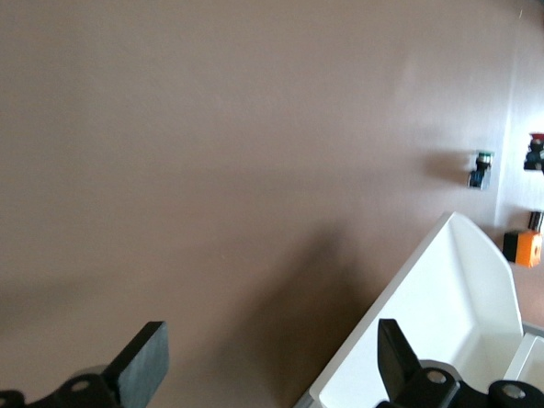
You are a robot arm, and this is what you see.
jaw alignment to the drawer at (432, 328):
right by 7.2in; down by 5.4in
the drawer at (432, 328) along-axis offset from the fingertips:
11.1in
